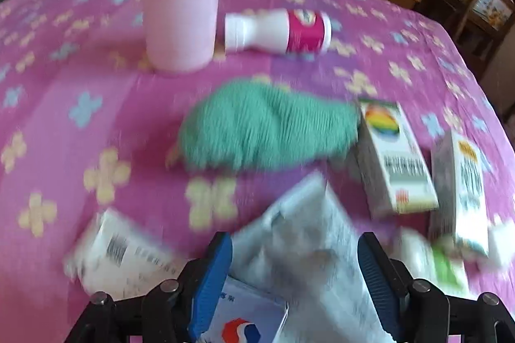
<question>Teleop here, how wide is the green knitted cloth @ [251, 125] so I can set the jaws (metres)?</question>
<answer>0.053</answer>
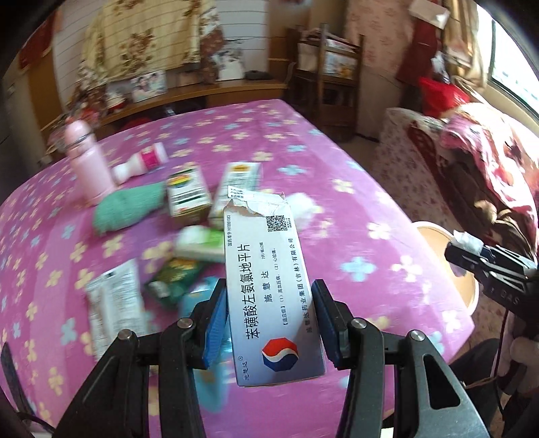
<question>Teleop here, how wide is the torn medicine box @ [274, 327] so I can set the jaws (metres)?</question>
<answer>0.044</answer>
